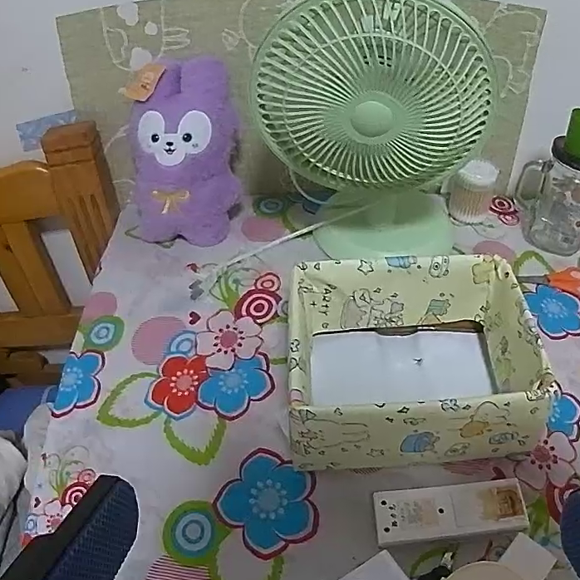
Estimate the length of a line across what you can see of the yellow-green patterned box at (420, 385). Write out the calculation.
Physical size ≈ 17.8 cm
Edge pixels: (414, 257), (425, 462)
Size in the image = √((425 - 414)² + (462 - 257)²) = 205 px
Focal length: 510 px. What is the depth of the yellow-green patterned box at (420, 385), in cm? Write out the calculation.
Depth = focal length × physical size / size in the image = 510 × 17.8 / 205 = 44.3 cm
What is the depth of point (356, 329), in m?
0.503
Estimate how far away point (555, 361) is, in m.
0.501
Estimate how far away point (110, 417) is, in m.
0.440
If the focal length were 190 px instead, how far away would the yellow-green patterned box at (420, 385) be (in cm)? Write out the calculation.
Depth = focal length × physical size / size in the image = 190 × 17.8 / 205 = 16.5 cm
